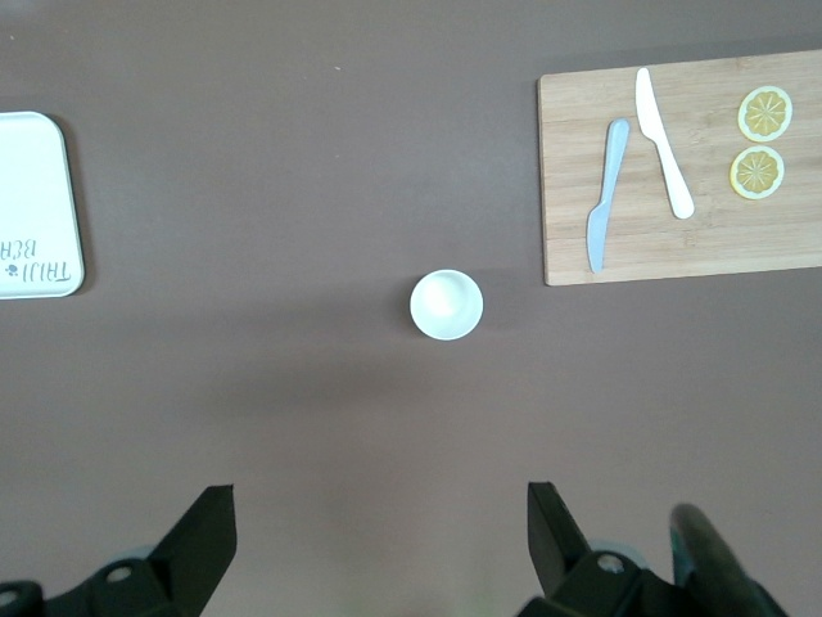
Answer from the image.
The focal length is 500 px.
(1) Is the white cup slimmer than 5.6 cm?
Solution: no
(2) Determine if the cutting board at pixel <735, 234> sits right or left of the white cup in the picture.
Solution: right
